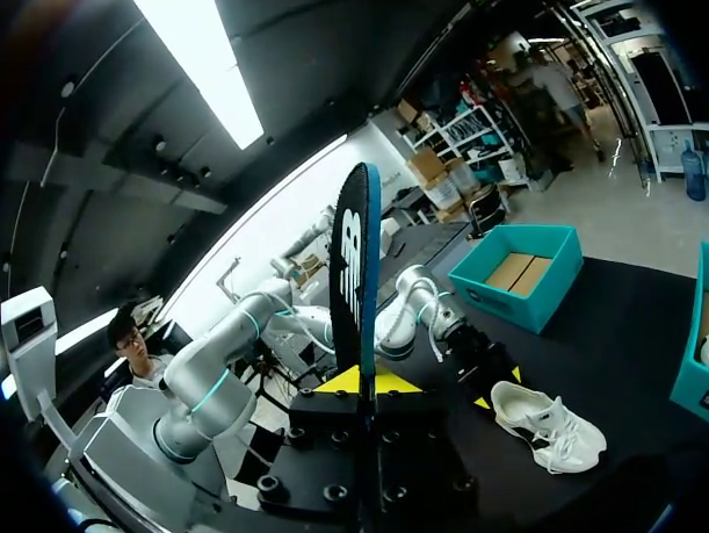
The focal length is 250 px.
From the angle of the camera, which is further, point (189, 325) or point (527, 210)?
point (189, 325)

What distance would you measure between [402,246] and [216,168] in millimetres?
3534

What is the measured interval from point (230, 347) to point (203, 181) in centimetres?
422.1

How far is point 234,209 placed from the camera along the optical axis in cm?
442.7

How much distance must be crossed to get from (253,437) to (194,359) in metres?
1.03

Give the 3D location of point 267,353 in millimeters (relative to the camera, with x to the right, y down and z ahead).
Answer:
(-975, 951, 2464)

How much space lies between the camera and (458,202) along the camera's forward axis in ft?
8.88

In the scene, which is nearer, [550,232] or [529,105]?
[550,232]

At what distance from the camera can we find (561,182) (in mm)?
2204

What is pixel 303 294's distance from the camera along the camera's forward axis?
14.388 feet

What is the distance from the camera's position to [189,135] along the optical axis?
7.249ft

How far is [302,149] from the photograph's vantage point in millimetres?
4437

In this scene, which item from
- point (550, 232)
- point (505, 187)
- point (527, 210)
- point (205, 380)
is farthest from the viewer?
point (505, 187)

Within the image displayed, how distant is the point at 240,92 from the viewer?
1.27m

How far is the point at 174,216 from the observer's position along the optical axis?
3.64 metres

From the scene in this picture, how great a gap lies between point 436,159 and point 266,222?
339.7 centimetres

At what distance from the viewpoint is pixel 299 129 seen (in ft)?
14.26

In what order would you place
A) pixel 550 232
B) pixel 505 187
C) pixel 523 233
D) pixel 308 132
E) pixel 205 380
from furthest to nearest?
pixel 308 132 > pixel 505 187 > pixel 523 233 > pixel 550 232 > pixel 205 380

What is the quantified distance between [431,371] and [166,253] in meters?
5.68

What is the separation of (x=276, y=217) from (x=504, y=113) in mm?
4273

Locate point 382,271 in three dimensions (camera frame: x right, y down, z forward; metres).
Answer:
(0.208, 0.034, 1.816)

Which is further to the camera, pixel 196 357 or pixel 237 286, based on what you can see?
pixel 237 286

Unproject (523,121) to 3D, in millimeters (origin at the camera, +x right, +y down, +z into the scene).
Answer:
(2243, -2017, 2274)
